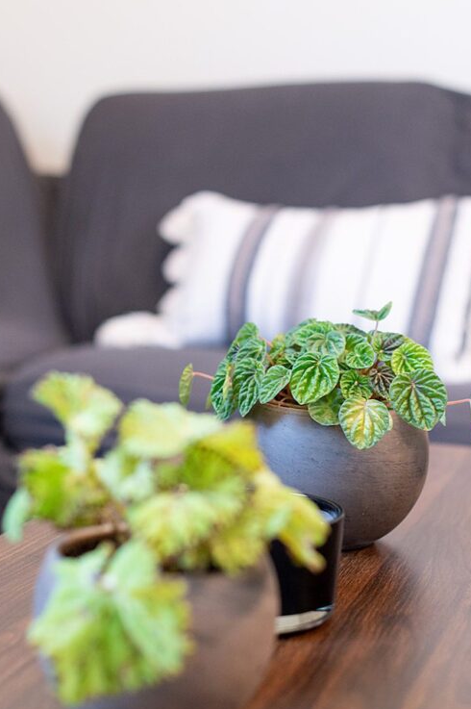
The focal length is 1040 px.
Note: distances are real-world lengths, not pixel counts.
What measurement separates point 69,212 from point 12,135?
0.89 feet

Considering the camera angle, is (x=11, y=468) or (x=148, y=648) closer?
(x=148, y=648)

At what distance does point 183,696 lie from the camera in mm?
517

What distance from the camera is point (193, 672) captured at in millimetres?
515

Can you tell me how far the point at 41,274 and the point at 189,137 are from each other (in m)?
0.43

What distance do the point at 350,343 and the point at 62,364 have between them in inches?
39.1

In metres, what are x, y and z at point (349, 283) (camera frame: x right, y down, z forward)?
(0.19, -0.12, 1.70)

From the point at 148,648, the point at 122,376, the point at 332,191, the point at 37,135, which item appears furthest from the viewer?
the point at 37,135

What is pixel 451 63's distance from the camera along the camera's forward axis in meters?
2.12

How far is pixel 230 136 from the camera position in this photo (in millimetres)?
2043

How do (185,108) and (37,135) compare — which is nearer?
(185,108)

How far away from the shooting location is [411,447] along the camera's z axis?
818 millimetres

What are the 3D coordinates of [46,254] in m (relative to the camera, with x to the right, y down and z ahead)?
(-0.41, -0.22, 2.25)

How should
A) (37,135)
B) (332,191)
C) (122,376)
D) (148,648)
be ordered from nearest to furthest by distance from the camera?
(148,648), (122,376), (332,191), (37,135)

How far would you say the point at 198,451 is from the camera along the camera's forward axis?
532mm

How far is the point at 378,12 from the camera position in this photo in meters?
2.16

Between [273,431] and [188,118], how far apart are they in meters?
1.40

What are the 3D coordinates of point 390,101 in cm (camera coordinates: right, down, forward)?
(29, -48, 196)

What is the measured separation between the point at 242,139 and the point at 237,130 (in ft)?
0.09

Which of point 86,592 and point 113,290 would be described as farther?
point 113,290

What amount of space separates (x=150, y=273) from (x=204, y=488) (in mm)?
1550

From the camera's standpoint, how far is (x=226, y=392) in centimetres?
82

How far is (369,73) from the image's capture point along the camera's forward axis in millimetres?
2190
